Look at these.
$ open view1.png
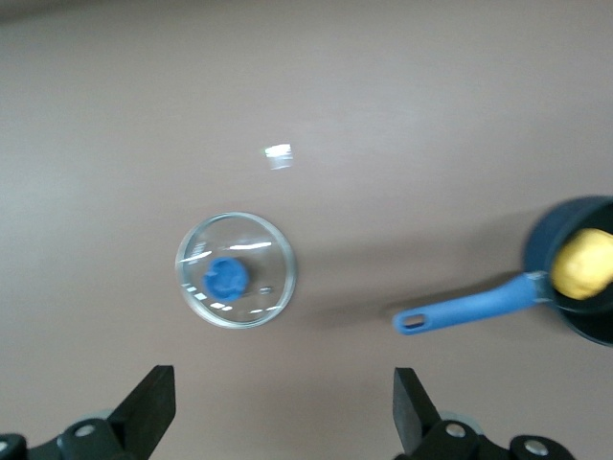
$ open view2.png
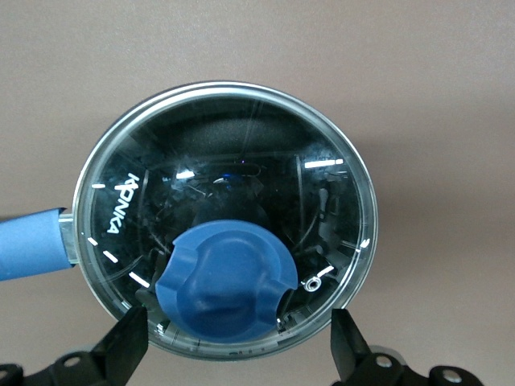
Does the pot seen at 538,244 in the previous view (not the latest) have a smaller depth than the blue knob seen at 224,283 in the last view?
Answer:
No
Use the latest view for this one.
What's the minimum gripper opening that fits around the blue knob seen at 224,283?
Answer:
Approximately 0.055 m
